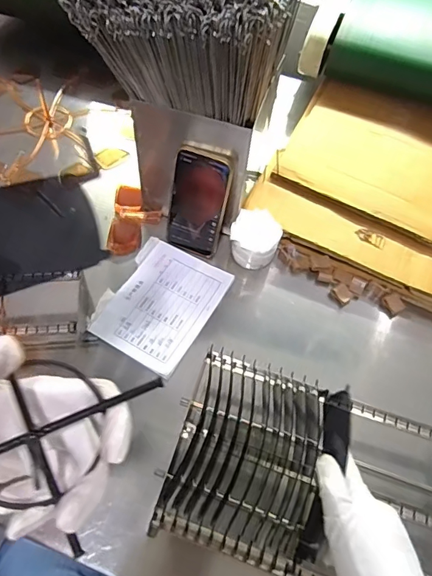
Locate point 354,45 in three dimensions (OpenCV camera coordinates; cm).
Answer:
(22.8, -40.1, 75.2)

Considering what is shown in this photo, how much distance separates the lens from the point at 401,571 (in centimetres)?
35.1

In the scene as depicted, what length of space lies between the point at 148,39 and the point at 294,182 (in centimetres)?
33.0

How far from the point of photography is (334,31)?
0.754m

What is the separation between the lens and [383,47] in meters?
0.744

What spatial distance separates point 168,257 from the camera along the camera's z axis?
0.650 meters

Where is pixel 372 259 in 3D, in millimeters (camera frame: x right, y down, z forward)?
(219, -41, 641)

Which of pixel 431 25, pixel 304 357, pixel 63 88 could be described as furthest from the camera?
pixel 63 88

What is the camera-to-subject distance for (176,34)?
0.419 meters

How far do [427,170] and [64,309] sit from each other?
0.579m

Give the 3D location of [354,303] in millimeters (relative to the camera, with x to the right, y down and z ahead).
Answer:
(194, 22, 642)

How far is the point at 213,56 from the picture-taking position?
43.5 centimetres

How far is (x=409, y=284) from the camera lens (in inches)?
24.75

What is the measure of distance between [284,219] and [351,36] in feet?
1.137

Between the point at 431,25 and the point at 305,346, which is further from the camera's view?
the point at 431,25

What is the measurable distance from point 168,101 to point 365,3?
0.486 m

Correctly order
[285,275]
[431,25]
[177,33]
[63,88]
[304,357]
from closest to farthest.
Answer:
[177,33] < [304,357] < [285,275] < [431,25] < [63,88]

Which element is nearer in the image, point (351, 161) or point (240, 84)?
point (240, 84)

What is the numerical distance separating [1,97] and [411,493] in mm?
925

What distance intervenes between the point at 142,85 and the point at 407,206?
415mm

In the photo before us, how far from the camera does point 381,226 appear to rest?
26.25 inches

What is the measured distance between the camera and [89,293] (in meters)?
0.610

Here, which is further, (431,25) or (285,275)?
(431,25)
